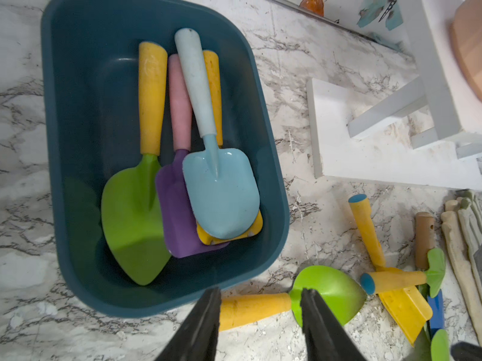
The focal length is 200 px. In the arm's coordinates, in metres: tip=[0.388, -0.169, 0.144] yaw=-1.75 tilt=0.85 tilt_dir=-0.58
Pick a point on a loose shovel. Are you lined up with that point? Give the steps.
Loose shovel: pixel (328, 291)
Spot straight below the gripper: (222, 278)
Error right in the picture ≈ 0.151 m
Error up in the picture ≈ -0.025 m
Picture right, in the arm's axes = (cos(yaw), sin(yaw)) = (cos(-1.75), sin(-1.75)) = (-0.178, -0.984)
Picture up, in the arm's axes = (-sin(yaw), cos(yaw)) = (0.984, -0.178)
Move = error right × picture right + error up × picture up = 0.151 × (-0.178, -0.984) + (-0.025) × (0.984, -0.178) = (-0.051, -0.144) m
New position = tip + move = (0.388, -0.169) + (-0.051, -0.144) = (0.337, -0.313) m
Distance to move = √((-0.051)² + (-0.144)²) = 0.153 m
Lined up (within 0.02 m)? 0.153 ≥ 0.02, so no
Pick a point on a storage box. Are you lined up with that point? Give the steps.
Storage box: pixel (72, 94)
Spot straight below the gripper: (222, 278)
Error right in the picture ≈ -0.125 m
Error up in the picture ≈ 0.132 m
Picture right, in the arm's axes = (cos(yaw), sin(yaw)) = (cos(-1.75), sin(-1.75)) = (-0.178, -0.984)
Picture up, in the arm's axes = (-sin(yaw), cos(yaw)) = (0.984, -0.178)
Move = error right × picture right + error up × picture up = -0.125 × (-0.178, -0.984) + 0.132 × (0.984, -0.178) = (0.152, 0.100) m
New position = tip + move = (0.388, -0.169) + (0.152, 0.100) = (0.540, -0.069) m
Distance to move = √(0.152² + 0.100²) = 0.182 m
Lined up (within 0.02 m)? 0.182 ≥ 0.02, so no
